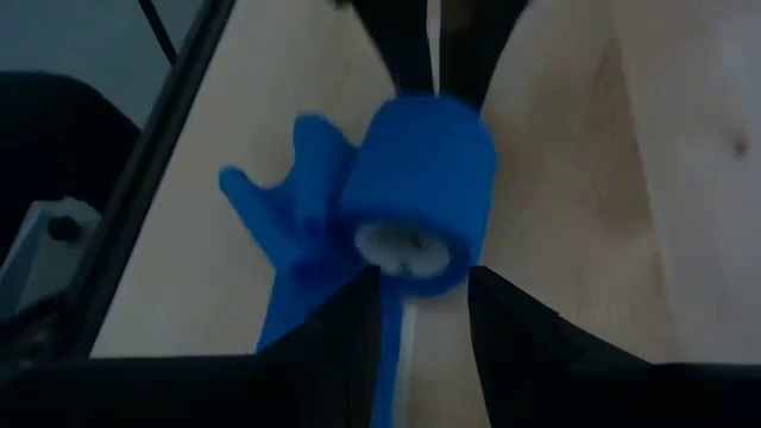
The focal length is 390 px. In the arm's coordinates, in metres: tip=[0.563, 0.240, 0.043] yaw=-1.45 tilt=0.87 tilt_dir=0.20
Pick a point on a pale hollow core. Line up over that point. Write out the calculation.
Pale hollow core: at (410, 255)
Going straight down, the gripper lands at: (421, 301)
Gap right in the image ≈ -0.003 m
Gap up in the image ≈ 0.010 m
Image right, in the arm's axes = (cos(yaw), sin(yaw)) = (cos(-1.45), sin(-1.45)) = (0.121, -0.993)
Image up, in the arm's axes = (-sin(yaw), cos(yaw)) = (0.993, 0.121)
Move = gap right * image right + gap up * image up = -0.003 * (0.121, -0.993) + 0.010 * (0.993, 0.121) = (0.010, 0.004) m
New position = tip + move = (0.563, 0.240) + (0.010, 0.004) = (0.573, 0.244) m
Length of the move = sqrt(0.010^2 + 0.004^2) = 0.011 m
Lined up before moving (within 0.02 m)? 0.011 < 0.02, so yes
